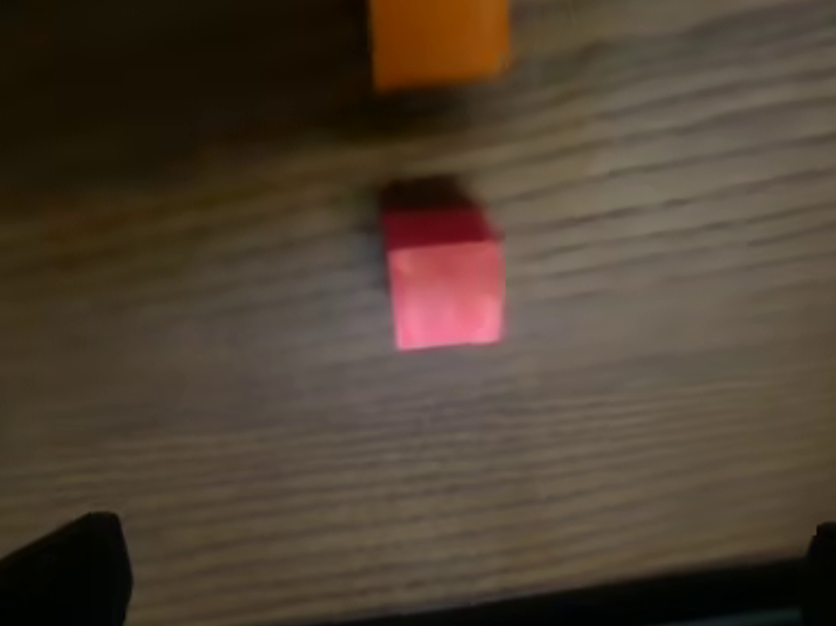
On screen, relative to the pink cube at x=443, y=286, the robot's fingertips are lower.
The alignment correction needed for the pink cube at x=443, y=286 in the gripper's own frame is 0.3 in to the left and 0.4 in up.
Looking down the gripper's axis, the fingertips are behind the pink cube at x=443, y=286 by 2.7 in.
